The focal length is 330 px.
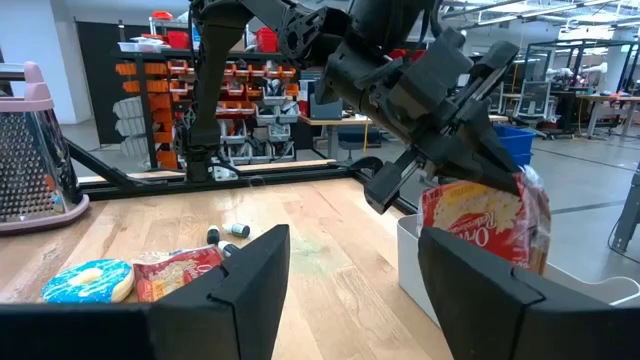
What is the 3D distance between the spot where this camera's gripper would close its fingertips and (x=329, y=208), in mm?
511

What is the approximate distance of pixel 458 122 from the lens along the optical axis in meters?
0.271

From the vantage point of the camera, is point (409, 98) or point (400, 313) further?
point (400, 313)

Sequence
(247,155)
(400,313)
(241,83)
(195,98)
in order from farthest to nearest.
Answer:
(247,155), (241,83), (195,98), (400,313)

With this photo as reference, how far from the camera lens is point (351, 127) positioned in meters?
2.613

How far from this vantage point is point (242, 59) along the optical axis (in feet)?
6.854

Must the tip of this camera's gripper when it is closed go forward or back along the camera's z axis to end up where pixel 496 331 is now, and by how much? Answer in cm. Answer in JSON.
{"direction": "back", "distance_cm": 4.2}

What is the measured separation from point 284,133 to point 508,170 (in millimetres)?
2052

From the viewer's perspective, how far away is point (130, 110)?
2.344 meters

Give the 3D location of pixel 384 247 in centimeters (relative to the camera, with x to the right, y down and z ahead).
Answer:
(9.2, 9.5, 48.3)

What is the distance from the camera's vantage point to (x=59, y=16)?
3684 millimetres

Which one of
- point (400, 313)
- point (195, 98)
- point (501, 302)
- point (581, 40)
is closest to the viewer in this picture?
point (501, 302)

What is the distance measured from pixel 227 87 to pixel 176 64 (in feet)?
1.242

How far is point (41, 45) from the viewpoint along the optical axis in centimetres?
368.2

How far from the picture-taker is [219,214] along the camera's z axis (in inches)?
23.17

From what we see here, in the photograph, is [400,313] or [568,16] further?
[568,16]

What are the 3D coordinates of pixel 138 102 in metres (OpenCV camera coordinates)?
(-1.326, -0.583, 2.338)

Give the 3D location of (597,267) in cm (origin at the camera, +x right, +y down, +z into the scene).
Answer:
(156.3, 47.8, 183.4)

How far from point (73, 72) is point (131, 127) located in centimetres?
226.9

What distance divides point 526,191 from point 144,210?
0.598m

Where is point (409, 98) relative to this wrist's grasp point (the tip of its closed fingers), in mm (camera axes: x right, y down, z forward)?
(56, -83, 139)

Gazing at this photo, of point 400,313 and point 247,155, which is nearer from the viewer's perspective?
point 400,313

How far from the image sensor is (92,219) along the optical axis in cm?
55.8

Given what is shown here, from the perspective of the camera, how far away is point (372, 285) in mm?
395

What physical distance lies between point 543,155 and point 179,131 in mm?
4840

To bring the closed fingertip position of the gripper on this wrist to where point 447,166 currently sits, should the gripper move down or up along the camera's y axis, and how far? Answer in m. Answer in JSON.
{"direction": "up", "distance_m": 0.033}

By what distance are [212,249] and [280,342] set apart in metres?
0.175
